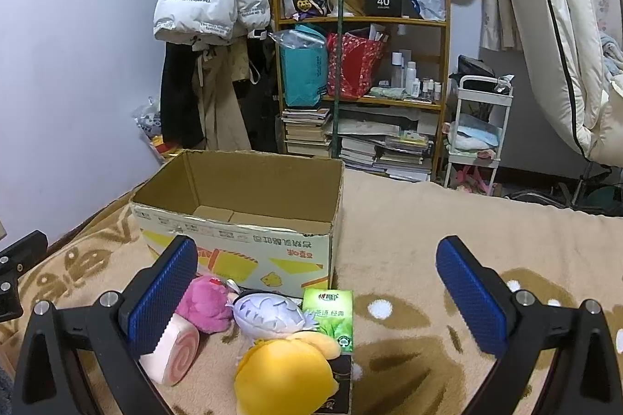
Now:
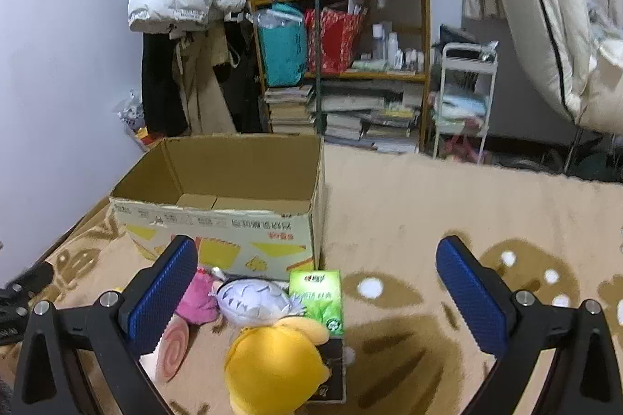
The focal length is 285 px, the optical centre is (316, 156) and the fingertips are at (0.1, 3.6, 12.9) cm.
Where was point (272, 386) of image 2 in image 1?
[280, 397]
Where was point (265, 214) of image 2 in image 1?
[287, 232]
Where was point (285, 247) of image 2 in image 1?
[303, 265]
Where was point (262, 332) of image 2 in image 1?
[275, 344]
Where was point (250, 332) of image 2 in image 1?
[263, 344]
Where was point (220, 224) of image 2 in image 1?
[241, 238]
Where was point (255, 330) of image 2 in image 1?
[269, 342]
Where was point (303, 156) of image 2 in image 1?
[325, 178]
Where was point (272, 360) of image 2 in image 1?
[282, 371]
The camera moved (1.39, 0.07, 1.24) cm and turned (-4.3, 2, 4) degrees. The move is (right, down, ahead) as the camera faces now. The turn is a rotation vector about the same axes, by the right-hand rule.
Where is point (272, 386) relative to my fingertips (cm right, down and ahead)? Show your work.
Match in image 1: (280, 397)
Lens distortion: too large to triangulate
Depth by eye ≈ 15.9 cm
Right of the camera ≈ -3.3 cm
Down from the camera ≈ 17.2 cm
Offset = (right, down, depth) - fingertips = (-3.3, 17.2, 15.9) - (0.1, 3.6, 12.9) = (-3.4, 13.6, 3.0) cm
Would closing now pinch that exact spot? no
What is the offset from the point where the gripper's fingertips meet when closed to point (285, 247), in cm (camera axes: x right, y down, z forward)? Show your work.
Match in image 1: (303, 265)
Lens distortion: small
With the camera's turn undone = (303, 265) rotated by (4.3, -2, -4) degrees = (300, 242)
Parallax in x = 300 - 285 = 15 px
Pixels from centre = 300 - 316 = -16 px
Depth = (focal length · move right - pixels from centre · move ahead) / parallax = (285 · 1.39 - (-16) · 1.24) / 15 = (396.15 - (-19.84)) / 15 = 415.99 / 15 = 27.7 cm
Right of the camera ≈ -3.1 cm
Down from the camera ≈ 9.2 cm
Offset = (right, down, depth) - fingertips = (-3.1, 9.2, 27.7) - (0.1, 3.6, 12.9) = (-3.2, 5.6, 14.8) cm
Would closing now pinch that exact spot? no
